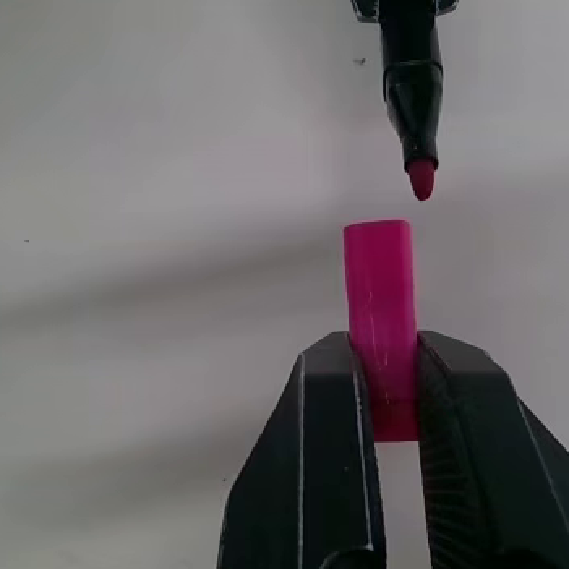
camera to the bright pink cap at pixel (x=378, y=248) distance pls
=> Its depth is about 9.7cm.
